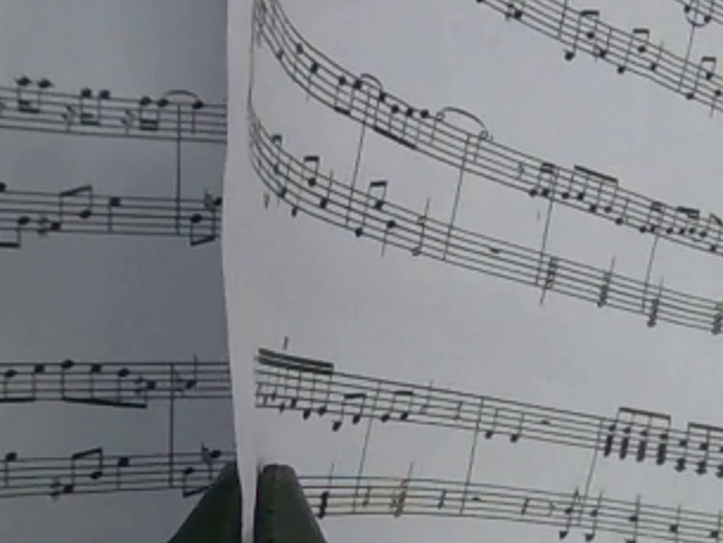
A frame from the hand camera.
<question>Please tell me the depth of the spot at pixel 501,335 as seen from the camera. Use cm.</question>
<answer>20.8 centimetres</answer>
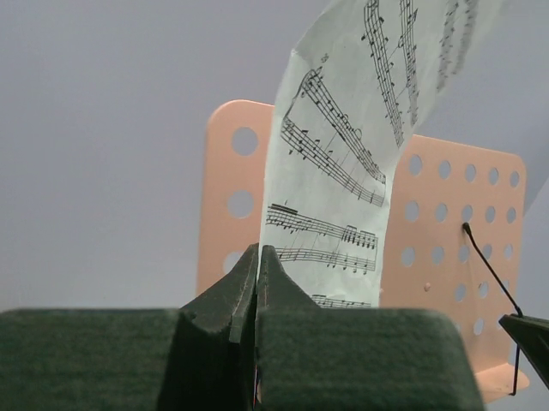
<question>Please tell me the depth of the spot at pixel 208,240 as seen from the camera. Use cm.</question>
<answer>22.9 centimetres</answer>
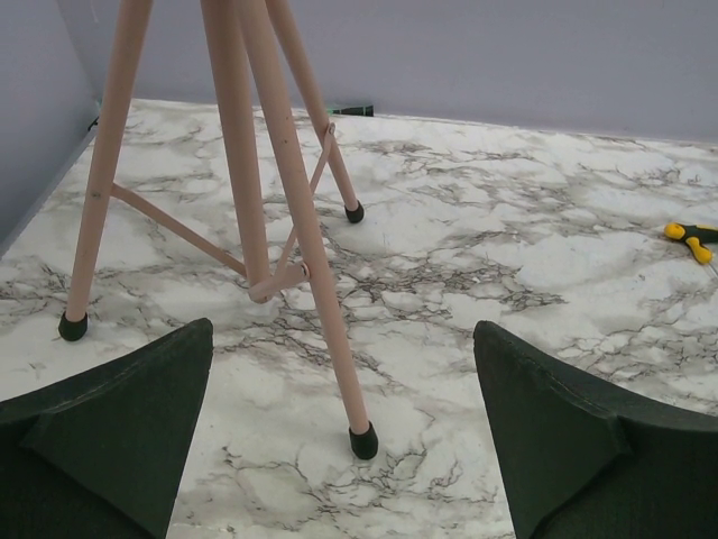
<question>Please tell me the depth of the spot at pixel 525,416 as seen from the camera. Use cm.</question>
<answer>10.4 centimetres</answer>
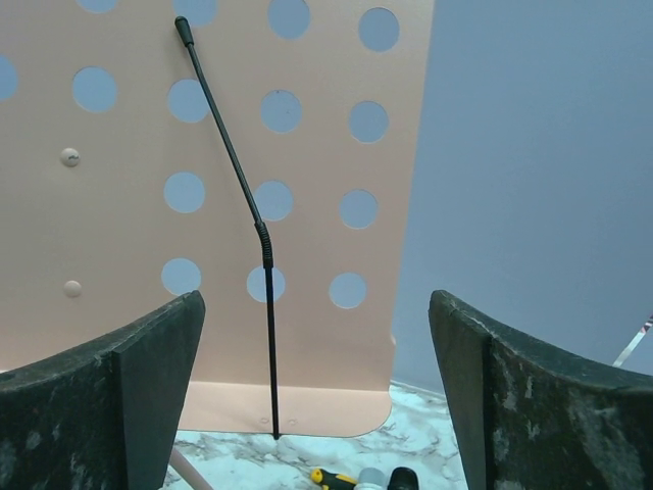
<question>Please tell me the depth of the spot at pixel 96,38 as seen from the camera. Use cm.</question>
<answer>17.7 centimetres</answer>
